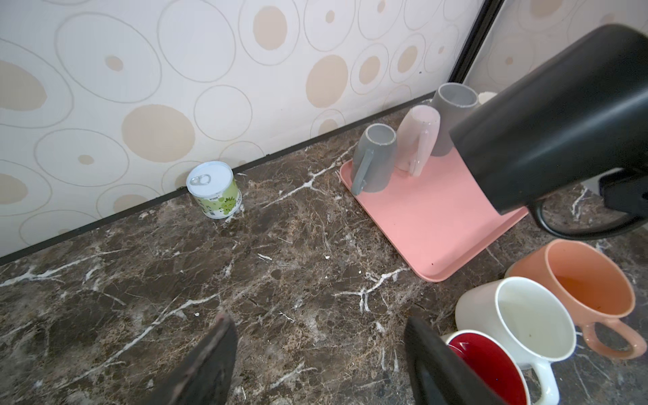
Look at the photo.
[request] Should the end effector go left or right so it's aligned with the pink tray located at (431, 224)?
A. left
B. right
[reply] B.
[request] i need the depth for the pink tray located at (431, 224)
A. 41.1 cm
B. 25.8 cm
C. 16.2 cm
[reply] A.
